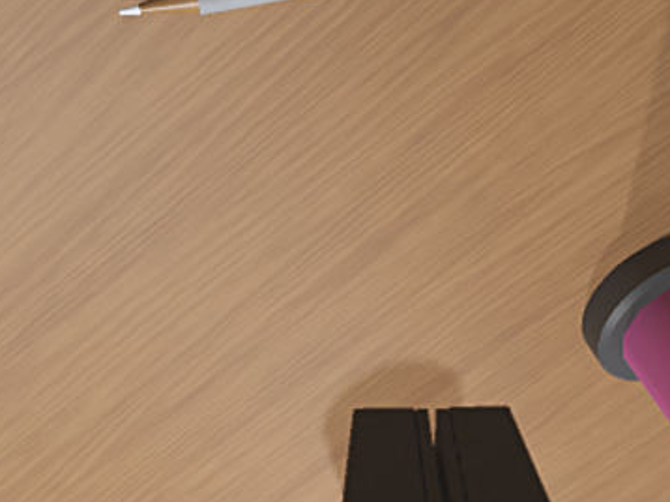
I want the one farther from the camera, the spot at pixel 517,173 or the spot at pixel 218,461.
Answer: spot at pixel 218,461
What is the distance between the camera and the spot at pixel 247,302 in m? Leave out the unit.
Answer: 0.333
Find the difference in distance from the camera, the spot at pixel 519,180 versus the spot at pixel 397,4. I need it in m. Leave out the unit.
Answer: 0.067
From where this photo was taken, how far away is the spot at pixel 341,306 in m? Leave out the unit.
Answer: 0.349
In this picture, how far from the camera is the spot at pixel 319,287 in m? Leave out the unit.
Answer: 0.338
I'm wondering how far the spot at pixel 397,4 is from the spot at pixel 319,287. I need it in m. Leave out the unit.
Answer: 0.131
